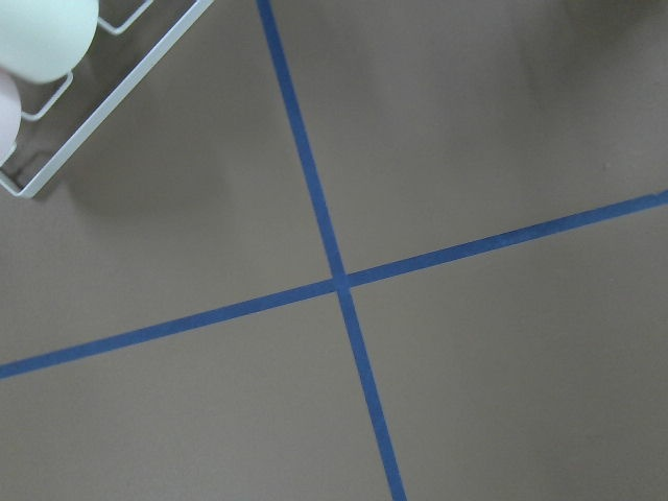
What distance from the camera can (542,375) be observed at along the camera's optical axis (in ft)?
1.14

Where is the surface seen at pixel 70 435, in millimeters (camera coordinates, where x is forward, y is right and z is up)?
(355, -194, -134)

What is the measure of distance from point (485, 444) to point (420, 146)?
219 millimetres

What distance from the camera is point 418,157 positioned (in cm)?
35.0

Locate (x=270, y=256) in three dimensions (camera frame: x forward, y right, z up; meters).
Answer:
(0.352, -0.046, -0.002)

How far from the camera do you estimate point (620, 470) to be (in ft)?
1.13

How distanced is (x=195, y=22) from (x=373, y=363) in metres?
0.28

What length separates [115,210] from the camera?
355 millimetres

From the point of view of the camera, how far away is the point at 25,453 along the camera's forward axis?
14.00 inches

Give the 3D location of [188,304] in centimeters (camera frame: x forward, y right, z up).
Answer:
(35.3, -10.6, -3.7)

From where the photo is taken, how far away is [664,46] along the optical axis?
0.35 metres

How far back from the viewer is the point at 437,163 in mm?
350

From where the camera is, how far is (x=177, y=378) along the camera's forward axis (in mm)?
353

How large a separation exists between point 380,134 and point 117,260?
0.697ft

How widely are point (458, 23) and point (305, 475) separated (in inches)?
13.56

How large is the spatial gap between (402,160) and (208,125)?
143 mm

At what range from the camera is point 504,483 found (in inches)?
13.66

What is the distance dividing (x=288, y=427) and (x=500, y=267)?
0.19m
